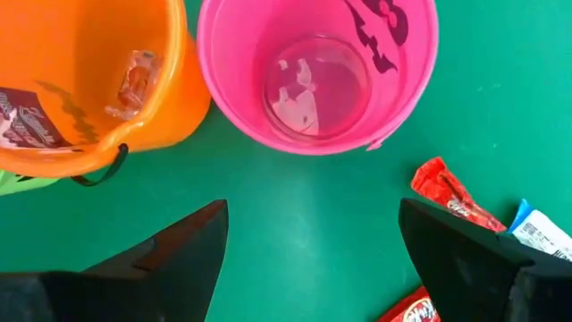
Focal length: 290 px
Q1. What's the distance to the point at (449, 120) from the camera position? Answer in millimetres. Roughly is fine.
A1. 277 mm from the camera.

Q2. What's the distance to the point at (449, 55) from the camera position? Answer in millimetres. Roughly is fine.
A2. 279 mm from the camera.

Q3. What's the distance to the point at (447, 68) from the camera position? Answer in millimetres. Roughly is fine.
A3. 278 mm from the camera.

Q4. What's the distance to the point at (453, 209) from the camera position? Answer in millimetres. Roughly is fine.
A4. 256 mm from the camera.

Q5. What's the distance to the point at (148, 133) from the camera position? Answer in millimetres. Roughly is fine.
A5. 179 mm from the camera.

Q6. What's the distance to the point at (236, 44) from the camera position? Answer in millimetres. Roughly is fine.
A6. 225 mm from the camera.

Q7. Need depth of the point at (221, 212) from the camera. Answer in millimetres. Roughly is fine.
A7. It's 97 mm away.

